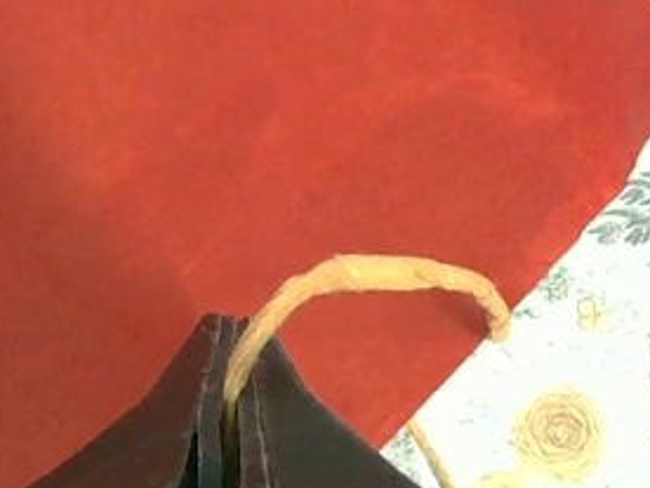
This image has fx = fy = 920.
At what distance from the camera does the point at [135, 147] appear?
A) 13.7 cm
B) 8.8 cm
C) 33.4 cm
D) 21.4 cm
D
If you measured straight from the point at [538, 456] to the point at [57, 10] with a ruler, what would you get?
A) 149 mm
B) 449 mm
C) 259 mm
C
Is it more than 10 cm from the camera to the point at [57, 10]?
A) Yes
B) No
A
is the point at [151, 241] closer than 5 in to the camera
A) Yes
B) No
B
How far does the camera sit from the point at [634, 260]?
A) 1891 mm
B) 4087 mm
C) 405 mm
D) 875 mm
C
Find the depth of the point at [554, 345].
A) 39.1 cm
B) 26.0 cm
A
